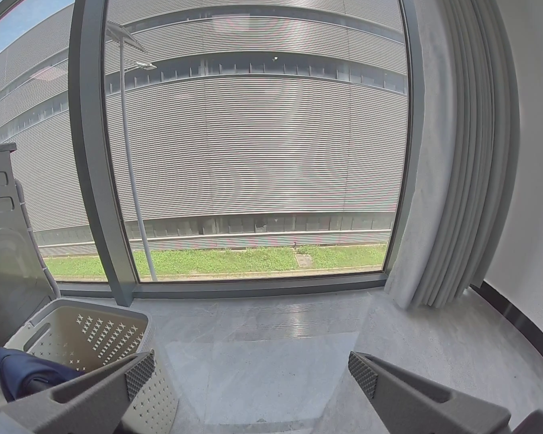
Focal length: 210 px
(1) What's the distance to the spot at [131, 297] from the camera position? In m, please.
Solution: 0.871 meters
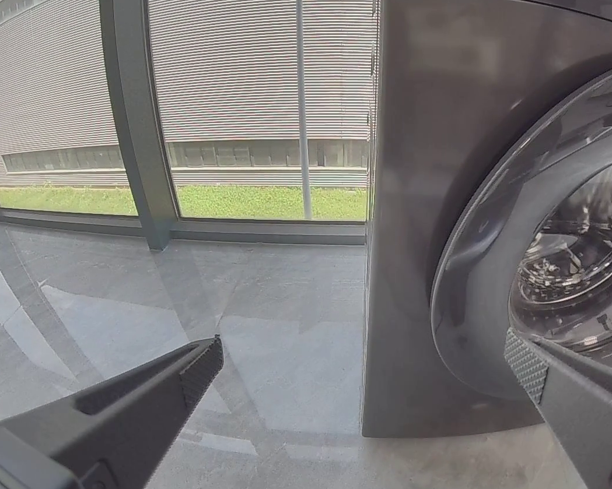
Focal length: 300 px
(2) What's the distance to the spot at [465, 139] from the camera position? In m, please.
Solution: 0.209 meters
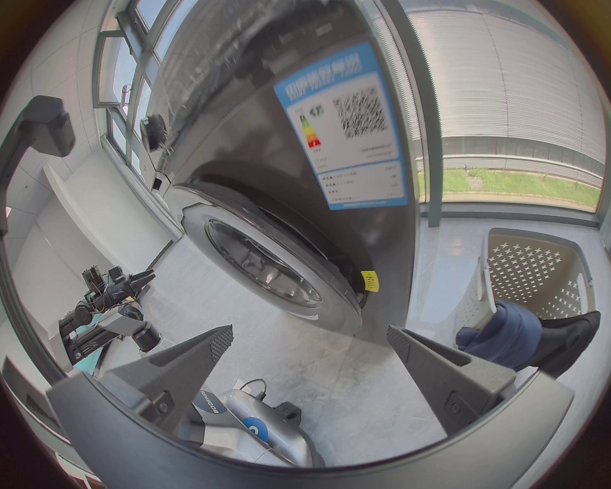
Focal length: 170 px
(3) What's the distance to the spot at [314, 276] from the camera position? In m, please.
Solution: 0.165 meters
